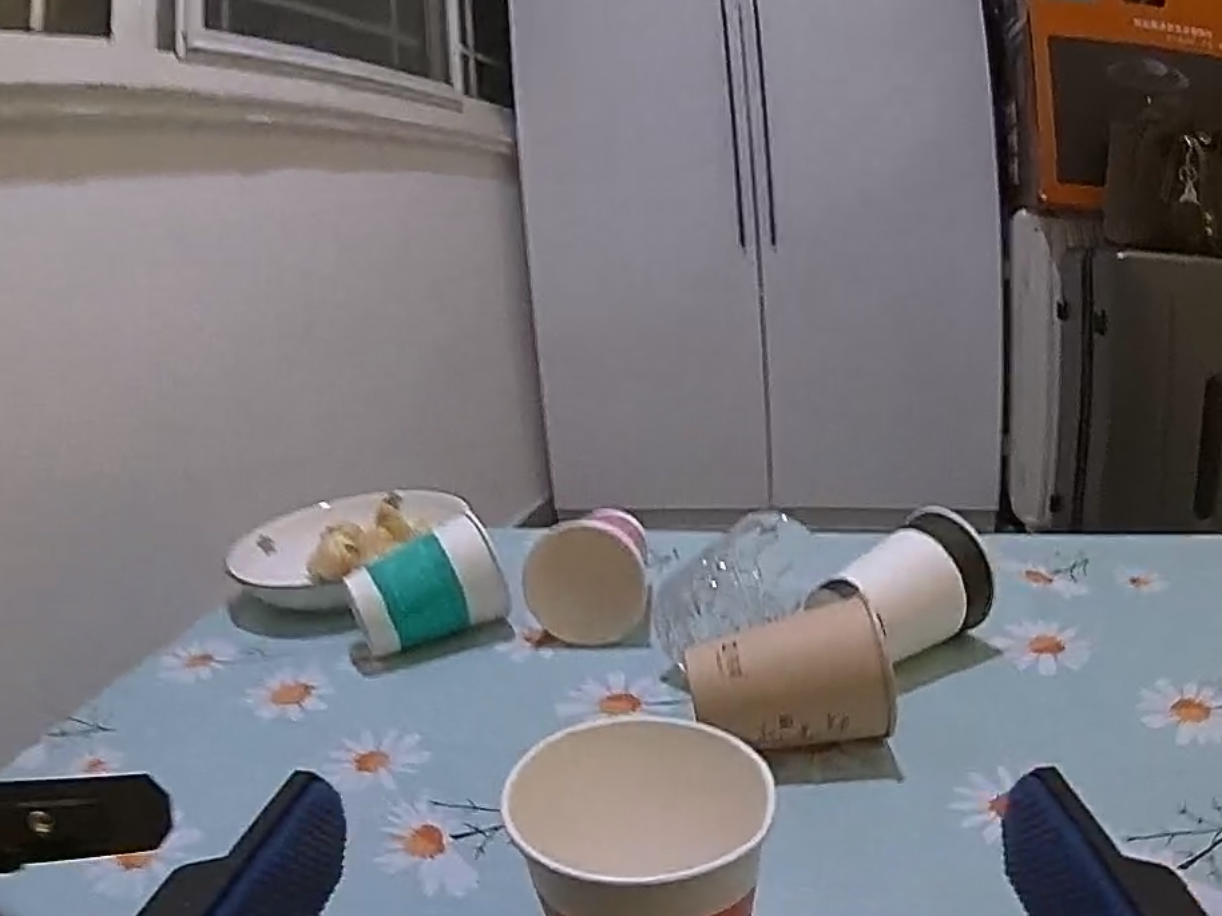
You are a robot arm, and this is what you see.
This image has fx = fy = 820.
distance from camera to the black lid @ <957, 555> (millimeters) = 427
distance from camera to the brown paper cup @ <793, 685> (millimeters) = 350
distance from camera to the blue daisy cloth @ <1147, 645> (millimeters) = 427
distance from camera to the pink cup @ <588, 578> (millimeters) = 483
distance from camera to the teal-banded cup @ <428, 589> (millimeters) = 481
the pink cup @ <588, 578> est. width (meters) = 0.077
